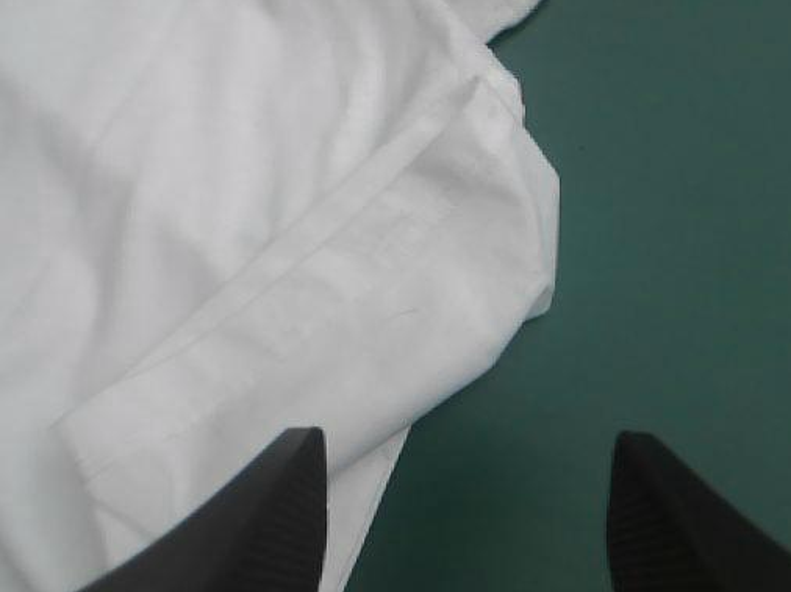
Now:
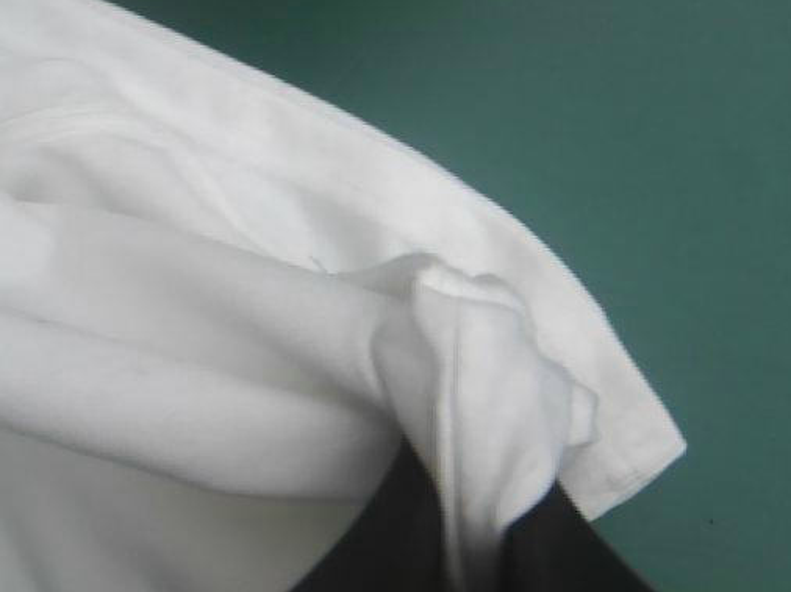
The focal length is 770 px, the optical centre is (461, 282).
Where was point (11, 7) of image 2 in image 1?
out of view
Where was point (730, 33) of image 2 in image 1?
out of view
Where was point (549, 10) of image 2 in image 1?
out of view
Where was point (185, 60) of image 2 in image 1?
out of view
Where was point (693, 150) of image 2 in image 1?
out of view
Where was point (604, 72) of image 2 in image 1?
out of view
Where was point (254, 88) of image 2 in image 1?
out of view
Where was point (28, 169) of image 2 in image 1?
out of view
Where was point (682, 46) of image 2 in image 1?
out of view
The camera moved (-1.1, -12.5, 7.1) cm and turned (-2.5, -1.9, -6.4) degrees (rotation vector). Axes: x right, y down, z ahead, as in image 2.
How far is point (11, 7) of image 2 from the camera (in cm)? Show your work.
Match in image 1: out of view, so can't triangulate
Depth: about 21.2 cm
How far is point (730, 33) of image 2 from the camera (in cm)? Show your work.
Match in image 1: out of view, so can't triangulate
Depth: about 23.9 cm
